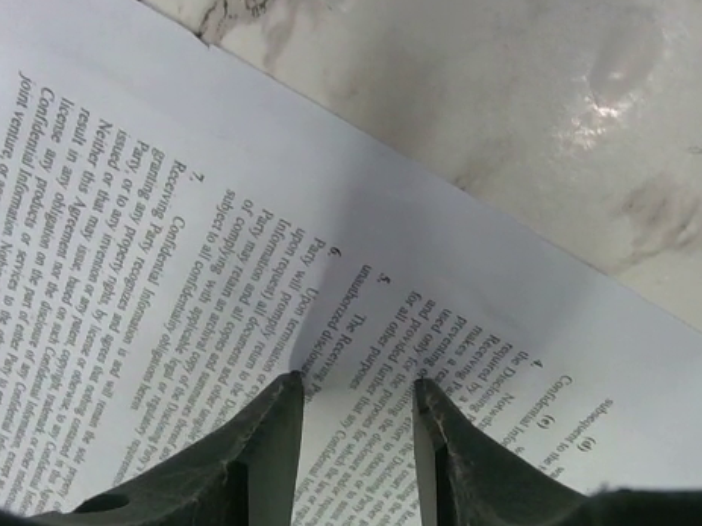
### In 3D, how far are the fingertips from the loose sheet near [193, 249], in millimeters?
Estimated at 52 millimeters.

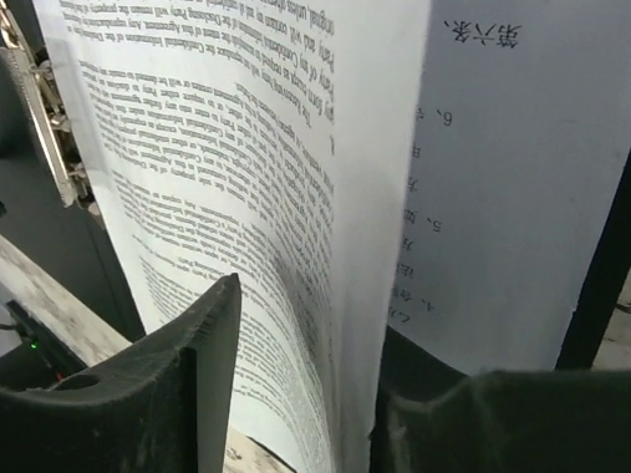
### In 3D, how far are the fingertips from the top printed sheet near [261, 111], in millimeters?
Estimated at 54 millimeters.

